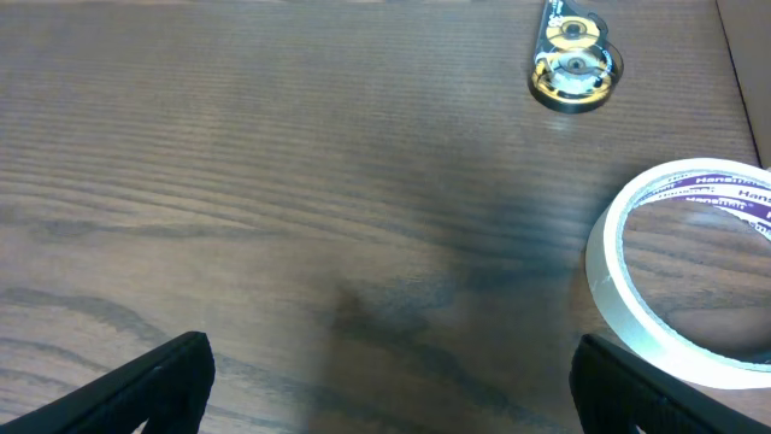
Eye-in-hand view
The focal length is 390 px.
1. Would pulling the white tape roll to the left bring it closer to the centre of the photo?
Yes.
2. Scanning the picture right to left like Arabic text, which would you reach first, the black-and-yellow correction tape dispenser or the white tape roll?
The white tape roll.
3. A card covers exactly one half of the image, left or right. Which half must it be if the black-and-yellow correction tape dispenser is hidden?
Right.
